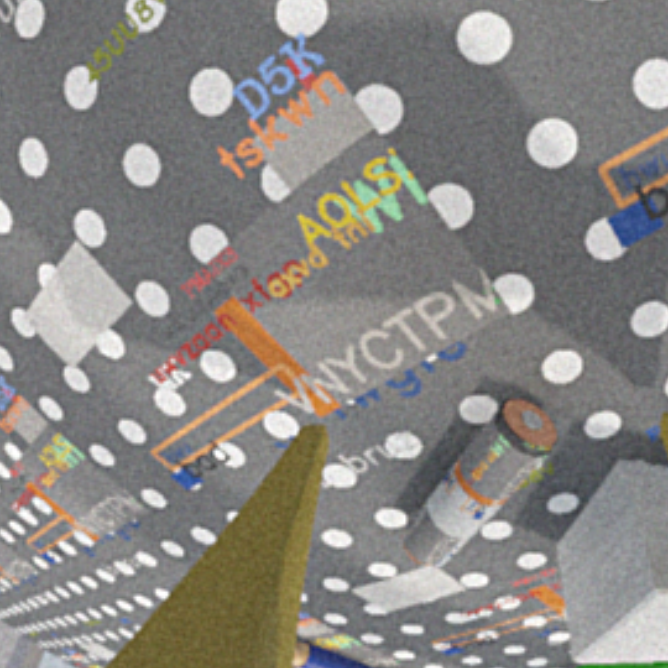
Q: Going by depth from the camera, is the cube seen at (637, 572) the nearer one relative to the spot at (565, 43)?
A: no
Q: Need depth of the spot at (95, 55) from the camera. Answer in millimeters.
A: approximately 107 millimeters
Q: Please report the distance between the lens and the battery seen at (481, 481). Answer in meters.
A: approximately 0.133 meters
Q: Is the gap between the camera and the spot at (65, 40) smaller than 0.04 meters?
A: no
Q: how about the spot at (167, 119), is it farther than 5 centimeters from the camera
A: yes
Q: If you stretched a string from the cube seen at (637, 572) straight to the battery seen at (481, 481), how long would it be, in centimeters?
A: approximately 5.1 centimeters
